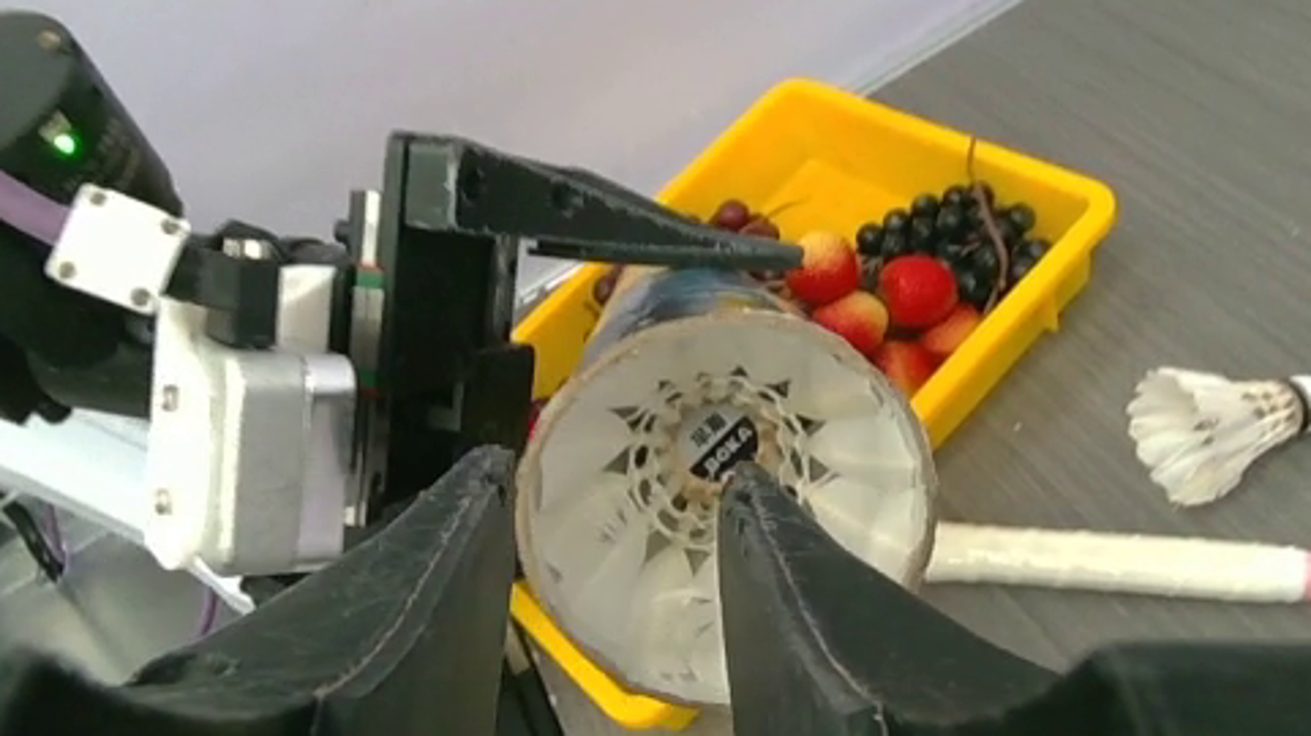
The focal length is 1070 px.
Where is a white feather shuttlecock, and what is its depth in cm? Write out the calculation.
Pixel: (1200, 423)
Edges: (1226, 492), (1233, 383)
Size in pixels = √((1233 - 1226)² + (492 - 383)²) = 109 px
Real size ≈ 5.0 cm
Distance = focal length · real size / size in pixels = 1070 · 5.0 / 109 = 49.1 cm
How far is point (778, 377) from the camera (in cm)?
17.5
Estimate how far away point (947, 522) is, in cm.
54.2
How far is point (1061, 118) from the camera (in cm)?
68.1
